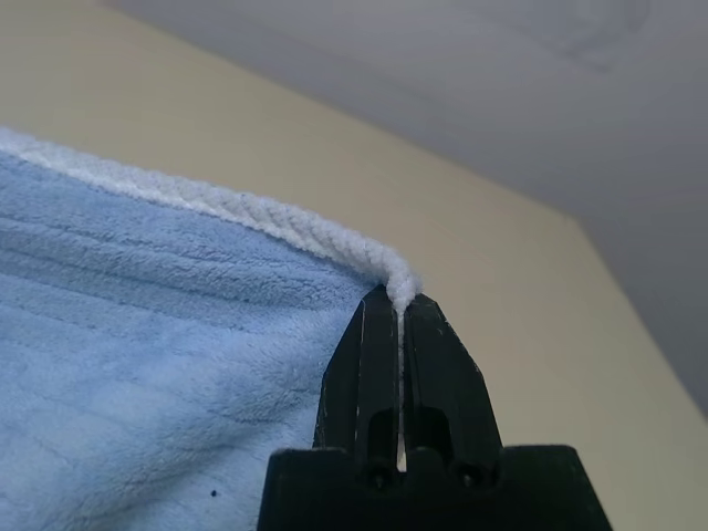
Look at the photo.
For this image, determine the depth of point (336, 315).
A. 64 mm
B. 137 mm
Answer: B. 137 mm
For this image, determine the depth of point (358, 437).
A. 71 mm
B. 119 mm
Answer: A. 71 mm
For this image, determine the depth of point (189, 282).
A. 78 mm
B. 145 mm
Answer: B. 145 mm
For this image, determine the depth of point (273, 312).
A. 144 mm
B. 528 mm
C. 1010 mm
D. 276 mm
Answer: A. 144 mm
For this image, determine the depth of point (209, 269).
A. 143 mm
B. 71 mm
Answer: A. 143 mm
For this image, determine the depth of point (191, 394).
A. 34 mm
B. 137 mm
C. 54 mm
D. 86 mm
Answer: B. 137 mm
